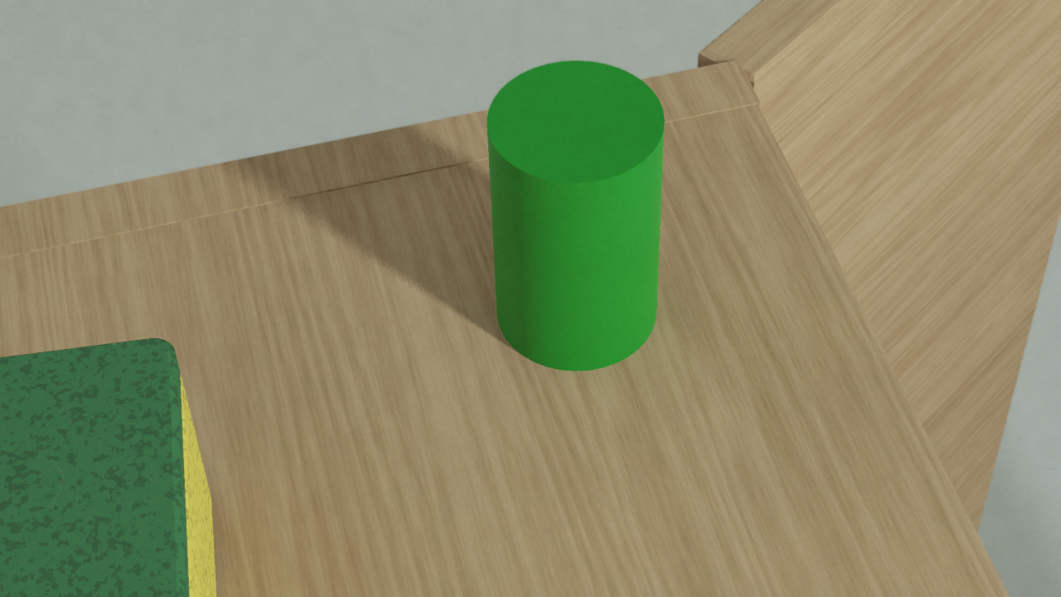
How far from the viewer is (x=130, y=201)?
366mm

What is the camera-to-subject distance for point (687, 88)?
0.384m

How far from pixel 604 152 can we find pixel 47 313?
109mm

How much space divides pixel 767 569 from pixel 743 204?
81mm

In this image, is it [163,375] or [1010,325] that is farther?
[1010,325]

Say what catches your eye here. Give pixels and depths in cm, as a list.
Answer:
- cylinder (576, 212): 30.8 cm

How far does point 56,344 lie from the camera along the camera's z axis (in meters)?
0.344

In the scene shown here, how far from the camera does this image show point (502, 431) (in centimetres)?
32.9

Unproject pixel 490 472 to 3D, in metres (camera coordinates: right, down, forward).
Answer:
(-0.007, 0.029, 0.323)

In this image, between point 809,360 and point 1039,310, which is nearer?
point 809,360

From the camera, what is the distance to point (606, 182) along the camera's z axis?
30.4 centimetres

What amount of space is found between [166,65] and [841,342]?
195.0 cm

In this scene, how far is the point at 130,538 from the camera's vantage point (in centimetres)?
26.8

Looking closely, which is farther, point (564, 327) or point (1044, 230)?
point (1044, 230)

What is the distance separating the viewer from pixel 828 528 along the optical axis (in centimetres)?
31.5

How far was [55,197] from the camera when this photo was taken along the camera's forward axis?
1.205ft

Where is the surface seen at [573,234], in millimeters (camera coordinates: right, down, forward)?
(7, -10, 312)

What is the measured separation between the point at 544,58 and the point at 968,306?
1659mm
